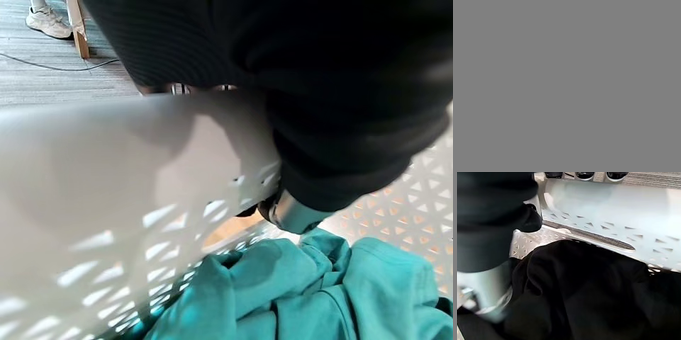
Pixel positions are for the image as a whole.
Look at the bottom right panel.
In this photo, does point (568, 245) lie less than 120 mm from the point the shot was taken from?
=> No.
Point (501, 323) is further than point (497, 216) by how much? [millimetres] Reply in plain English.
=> Point (501, 323) sits 104 mm further back.
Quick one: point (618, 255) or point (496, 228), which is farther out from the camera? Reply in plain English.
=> That's point (618, 255).
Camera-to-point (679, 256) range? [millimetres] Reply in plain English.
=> It's 101 mm away.
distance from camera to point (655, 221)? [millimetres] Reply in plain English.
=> Somewhere near 79 mm.
